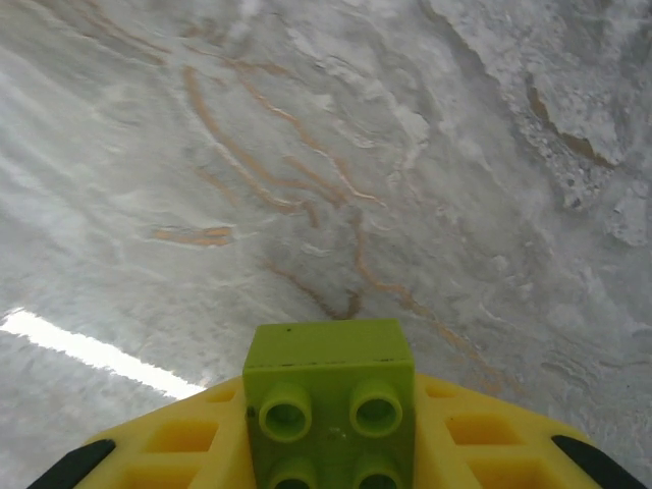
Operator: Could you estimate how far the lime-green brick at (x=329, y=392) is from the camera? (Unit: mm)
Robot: Roughly 70 millimeters
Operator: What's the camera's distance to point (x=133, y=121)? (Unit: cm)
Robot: Roughly 11.8 centimeters
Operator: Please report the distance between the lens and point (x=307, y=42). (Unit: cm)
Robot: Roughly 11.9 centimeters
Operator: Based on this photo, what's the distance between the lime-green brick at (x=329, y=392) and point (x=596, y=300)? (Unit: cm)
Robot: Roughly 10.1 centimeters
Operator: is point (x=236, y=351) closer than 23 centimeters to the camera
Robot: Yes
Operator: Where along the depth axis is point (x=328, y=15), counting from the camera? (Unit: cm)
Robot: Roughly 11.9 centimeters
